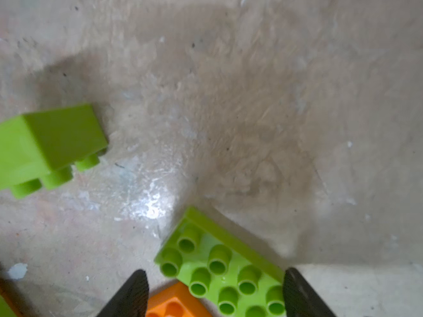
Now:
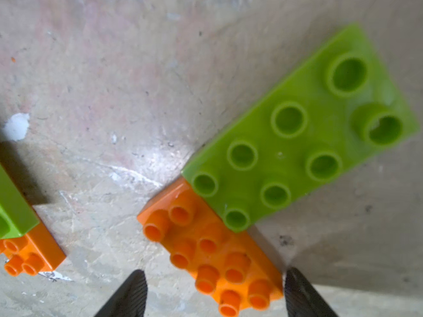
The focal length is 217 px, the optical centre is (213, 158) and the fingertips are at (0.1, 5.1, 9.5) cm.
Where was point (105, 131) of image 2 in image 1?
[80, 274]
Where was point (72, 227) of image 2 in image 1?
out of view
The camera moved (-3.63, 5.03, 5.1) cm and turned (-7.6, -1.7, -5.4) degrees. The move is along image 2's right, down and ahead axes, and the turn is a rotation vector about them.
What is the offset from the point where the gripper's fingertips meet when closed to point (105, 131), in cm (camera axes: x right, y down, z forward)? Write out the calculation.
Same point in image 1: (80, 274)
Lens distortion: small, but non-square pixels can throw off triangulation
Depth by eye ≈ 9.0 cm
Right of the camera = (x − centre x) × depth ÷ focal length = (105 − 213) × 9.0 ÷ 217 = -4.5 cm
Down from the camera = (y − centre y) × depth ÷ focal length = (131 − 158) × 9.0 ÷ 217 = -1.1 cm
Offset = (right, down, depth) − fingertips = (-4.5, -1.1, 9.0) − (0.1, 5.1, 9.5) = (-4.6, -6.2, -0.5) cm
Is that point where the fingertips would close? no
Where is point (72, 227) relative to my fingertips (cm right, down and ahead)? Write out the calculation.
Same point in image 1: out of view, so can't triangulate
Depth by eye ≈ 12.1 cm
Right of the camera ≈ -7.9 cm
Down from the camera ≈ 3.6 cm
Offset = (right, down, depth) − fingertips = (-7.9, 3.6, 12.1) − (0.1, 5.1, 9.5) = (-8.0, -1.5, 2.6) cm
Is that point where the fingertips would close? no
